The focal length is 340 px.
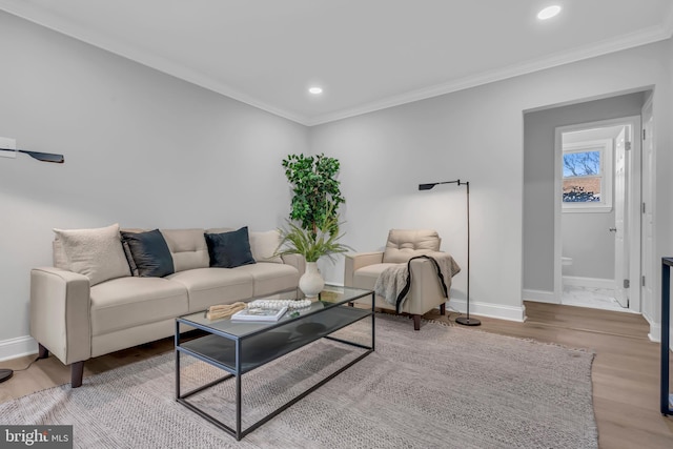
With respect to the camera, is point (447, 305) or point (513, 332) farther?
point (447, 305)

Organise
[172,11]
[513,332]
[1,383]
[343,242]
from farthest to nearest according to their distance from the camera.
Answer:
[343,242], [513,332], [172,11], [1,383]

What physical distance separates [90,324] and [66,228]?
1128 millimetres

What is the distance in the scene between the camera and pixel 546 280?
427 centimetres

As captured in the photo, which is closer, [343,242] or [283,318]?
[283,318]

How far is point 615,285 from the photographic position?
433 cm

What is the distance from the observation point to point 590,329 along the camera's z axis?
3160mm

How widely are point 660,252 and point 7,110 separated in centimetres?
517

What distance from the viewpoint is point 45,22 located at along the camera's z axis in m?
2.62

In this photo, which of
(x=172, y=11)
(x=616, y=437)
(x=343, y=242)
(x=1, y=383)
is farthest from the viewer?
(x=343, y=242)

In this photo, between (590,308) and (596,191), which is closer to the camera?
(590,308)

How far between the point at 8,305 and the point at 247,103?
119 inches

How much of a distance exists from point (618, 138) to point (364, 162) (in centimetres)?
332

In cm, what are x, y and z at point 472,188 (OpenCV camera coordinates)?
(150, -39, 374)

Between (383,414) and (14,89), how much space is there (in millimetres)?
3350

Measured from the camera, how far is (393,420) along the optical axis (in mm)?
1687

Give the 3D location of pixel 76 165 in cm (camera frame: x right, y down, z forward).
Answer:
(-215, -49, 281)

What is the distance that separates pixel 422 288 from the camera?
304 centimetres

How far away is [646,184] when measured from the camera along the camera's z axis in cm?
350

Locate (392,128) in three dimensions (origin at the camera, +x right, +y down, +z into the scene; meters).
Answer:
(0.72, -1.23, 4.38)

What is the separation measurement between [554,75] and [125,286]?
13.6 ft

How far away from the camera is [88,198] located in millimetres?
2873

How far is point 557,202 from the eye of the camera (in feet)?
13.6
